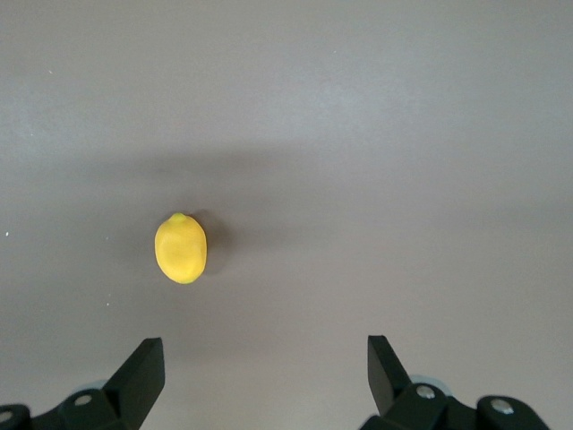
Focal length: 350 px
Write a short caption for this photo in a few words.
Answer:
A lemon in front of a robot gripper
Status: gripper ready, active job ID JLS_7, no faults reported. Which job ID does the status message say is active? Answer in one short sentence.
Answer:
The active job ID is JLS_7.
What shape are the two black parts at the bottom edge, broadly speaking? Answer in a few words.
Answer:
Angled and bent
Which way is the small oval orange-yellow lemon at (181, 249) from the fingertips, left or right, and how far? Tell me briefly.
Answer:
About 4.6 inches left, I think.
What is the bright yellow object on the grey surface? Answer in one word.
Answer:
Lemon
